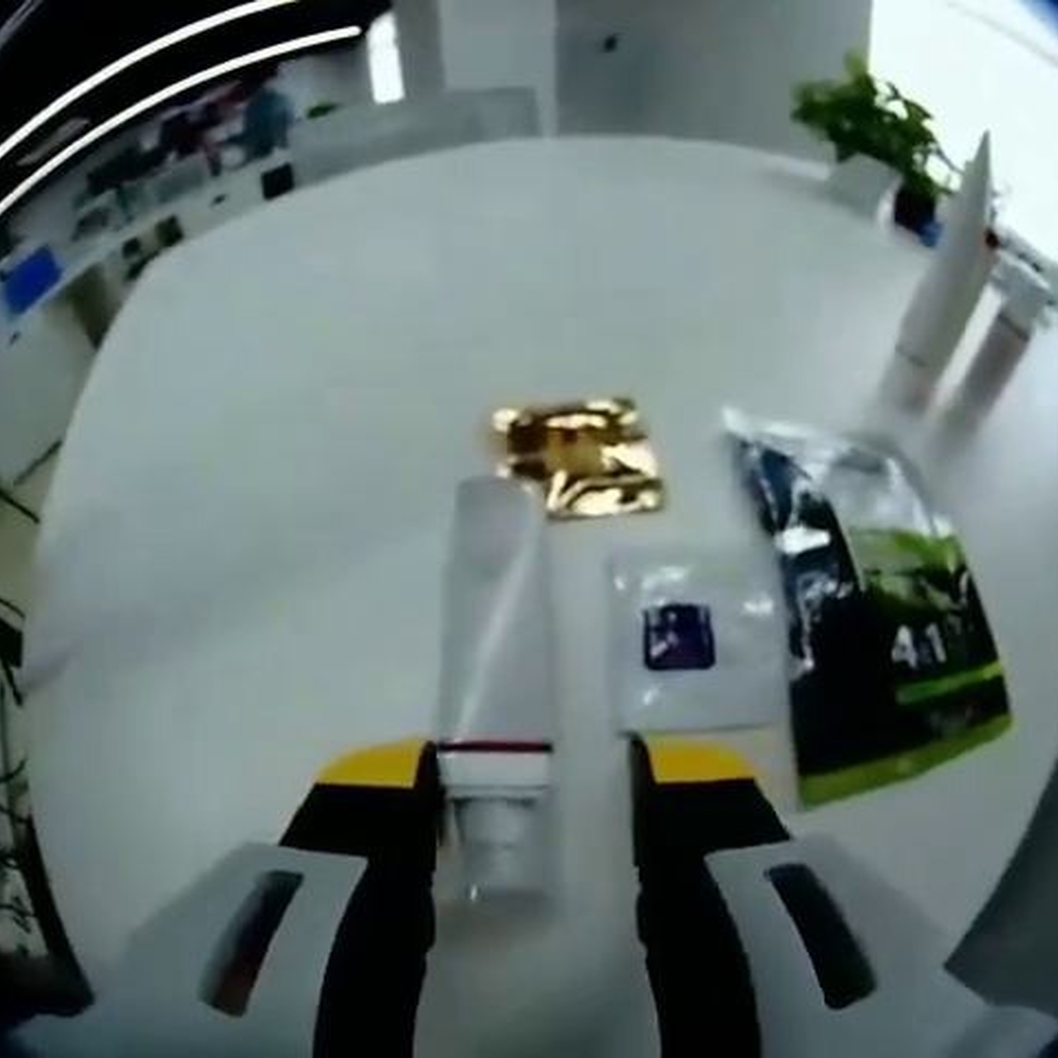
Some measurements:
**Question:** If the camera photo were rotated 180 degrees, which side of the gold sachet at (x=578, y=457) would the dark green packet at (x=869, y=631) appear on: left or right? Format: JSON
**Answer:** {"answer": "left"}

**Question:** If the frame were rotated by one half-turn, where would the dark green packet at (x=869, y=631) sit relative to the gold sachet at (x=578, y=457), right or left? Format: JSON
**Answer:** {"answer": "left"}

